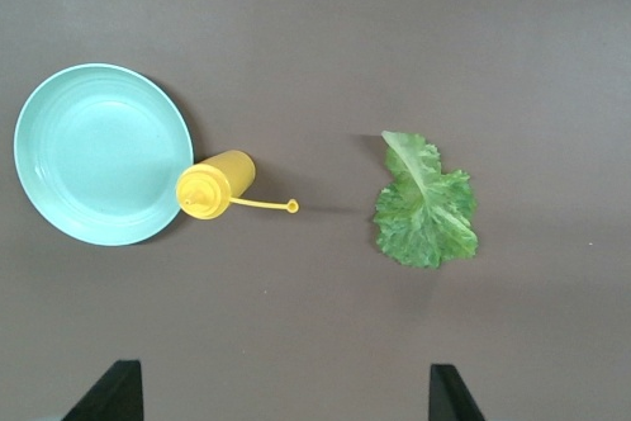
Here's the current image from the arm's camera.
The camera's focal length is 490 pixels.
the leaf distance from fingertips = 0.39 m
